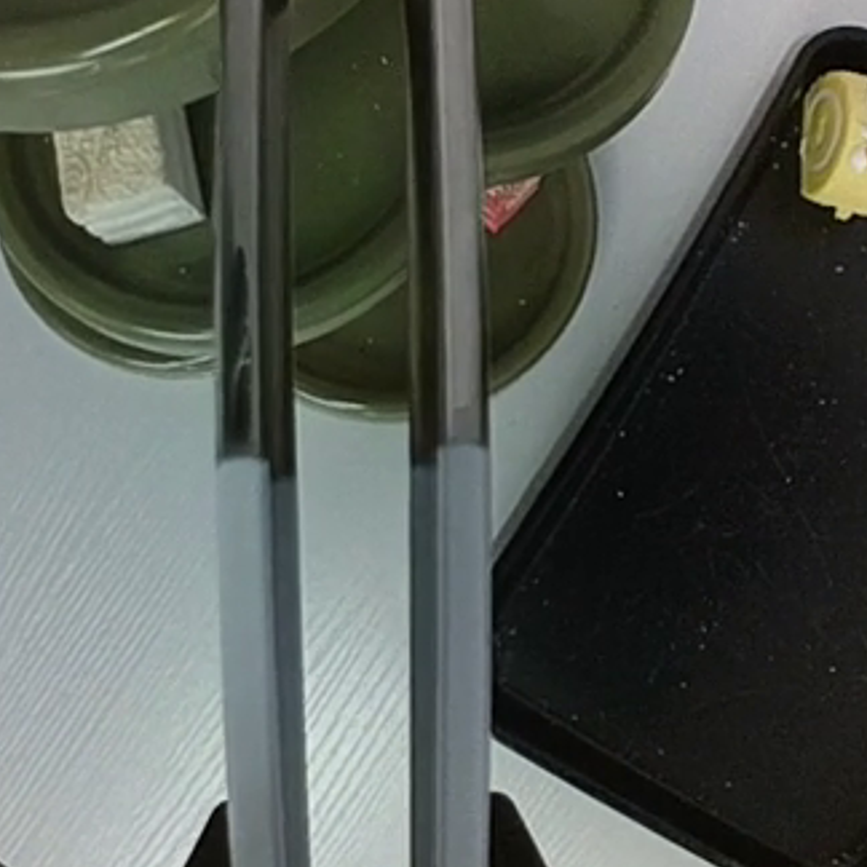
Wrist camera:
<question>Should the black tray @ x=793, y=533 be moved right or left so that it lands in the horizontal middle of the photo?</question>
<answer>left</answer>
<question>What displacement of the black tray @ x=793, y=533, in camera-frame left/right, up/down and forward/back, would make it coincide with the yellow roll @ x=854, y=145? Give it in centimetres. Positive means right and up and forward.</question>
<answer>(1.7, 15.7, -2.8)</answer>
